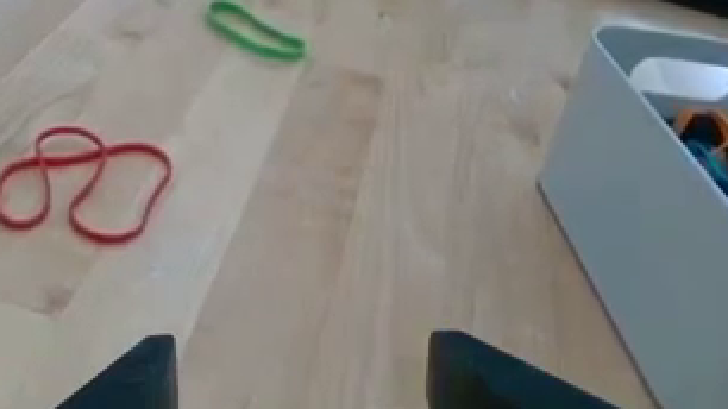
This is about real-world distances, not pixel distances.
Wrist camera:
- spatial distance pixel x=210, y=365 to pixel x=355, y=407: 5 cm.
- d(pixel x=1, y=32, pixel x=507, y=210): 28 cm.
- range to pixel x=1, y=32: 40 cm.
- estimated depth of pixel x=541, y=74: 53 cm.
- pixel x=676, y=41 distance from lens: 40 cm.
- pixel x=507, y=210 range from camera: 40 cm.
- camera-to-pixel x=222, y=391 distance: 26 cm.
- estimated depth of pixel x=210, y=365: 27 cm.
